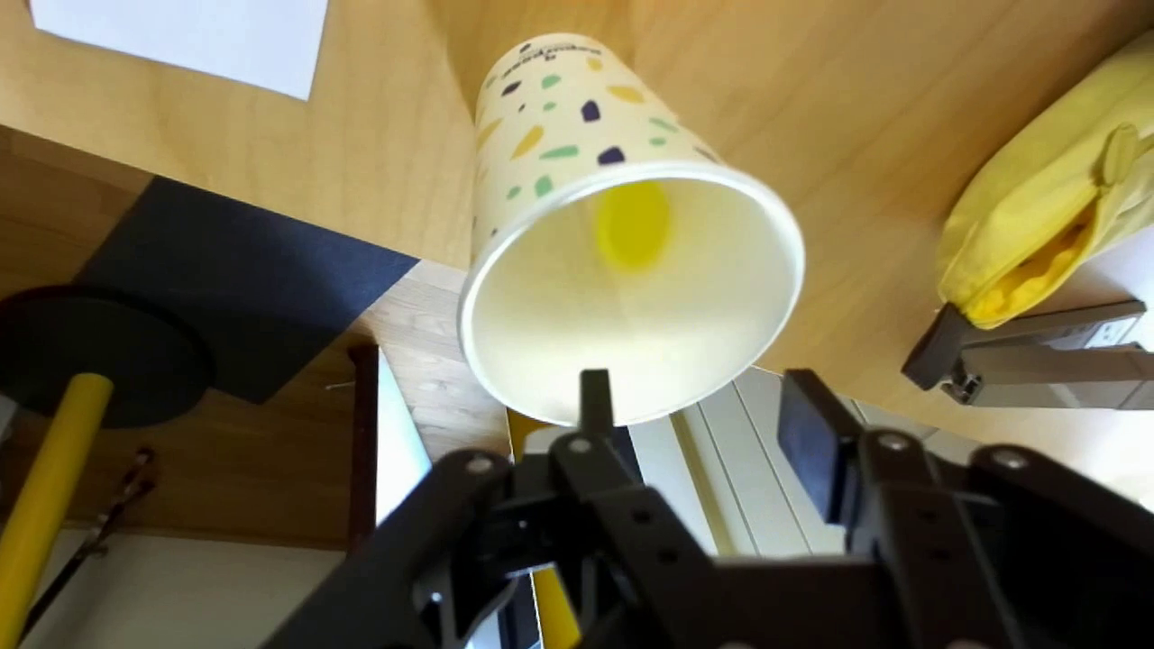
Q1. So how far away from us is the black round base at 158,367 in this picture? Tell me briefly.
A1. In camera coordinates, the black round base at 158,367 has a depth of 125.5cm.

